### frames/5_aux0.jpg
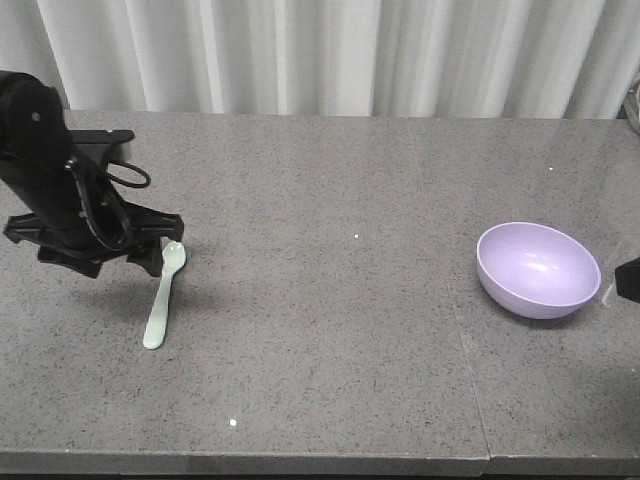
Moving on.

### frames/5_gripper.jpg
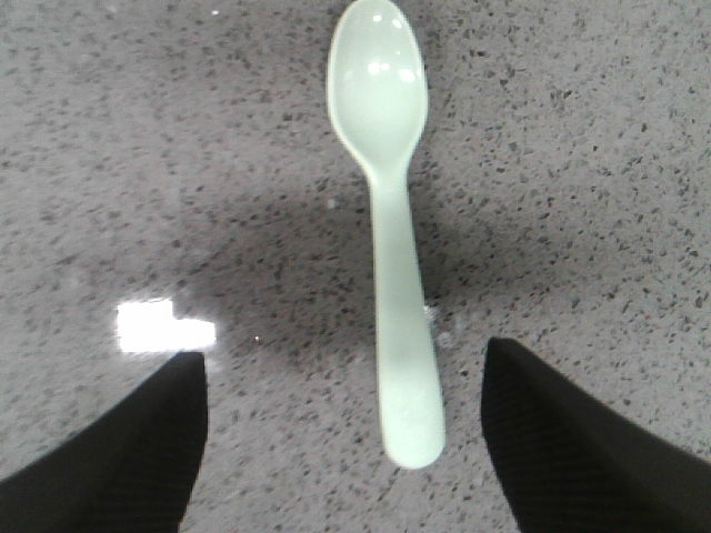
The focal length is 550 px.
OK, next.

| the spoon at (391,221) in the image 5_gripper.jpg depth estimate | 7.2 inches |
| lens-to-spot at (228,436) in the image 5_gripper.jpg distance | 7.7 inches |
